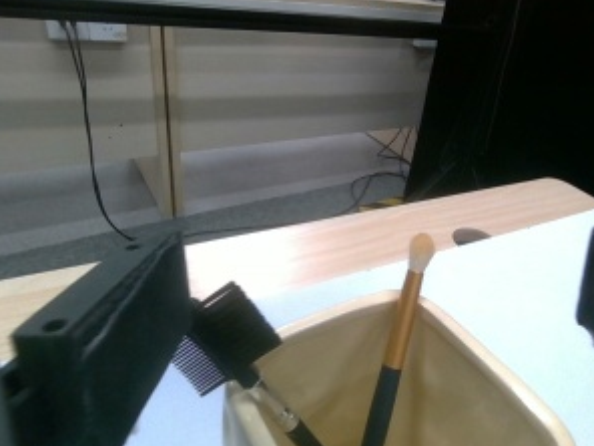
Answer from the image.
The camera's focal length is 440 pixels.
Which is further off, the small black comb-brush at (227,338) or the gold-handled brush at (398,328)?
the gold-handled brush

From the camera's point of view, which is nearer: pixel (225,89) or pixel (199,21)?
pixel (199,21)

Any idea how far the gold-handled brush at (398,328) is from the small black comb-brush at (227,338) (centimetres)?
7.2 cm

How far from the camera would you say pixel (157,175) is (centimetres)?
148.2 cm

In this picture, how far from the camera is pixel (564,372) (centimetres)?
27.2 cm

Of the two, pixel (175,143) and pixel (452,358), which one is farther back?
pixel (175,143)

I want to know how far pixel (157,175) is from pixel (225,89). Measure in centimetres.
36.7 cm

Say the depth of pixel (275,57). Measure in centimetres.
138.6 cm

